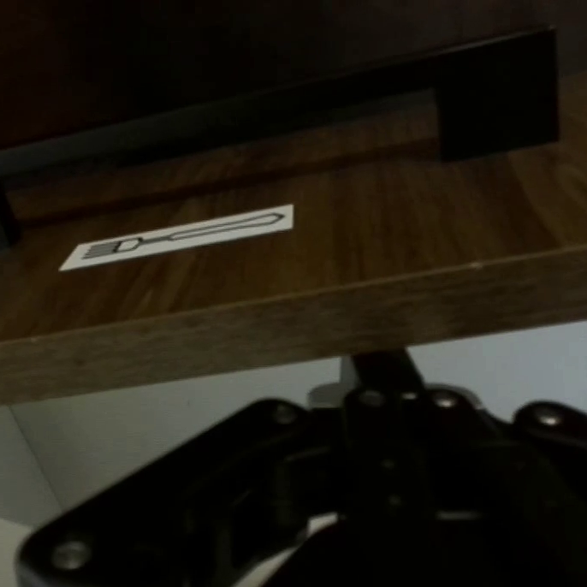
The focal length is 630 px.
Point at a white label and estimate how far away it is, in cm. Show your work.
Pixel: (178, 236)
Opposite edges: (65, 260), (294, 216)
Apparent size = √((294 - 65)² + (260 - 216)²) = 233 px
Physical size ≈ 7.3 cm
Depth = focal length × physical size / apparent size = 630 × 7.3 / 233 = 19.7 cm
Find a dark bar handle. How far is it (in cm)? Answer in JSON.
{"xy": [233, 116], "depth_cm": 19.8}
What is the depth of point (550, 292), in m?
0.137
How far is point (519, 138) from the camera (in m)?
0.191
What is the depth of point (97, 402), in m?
0.301
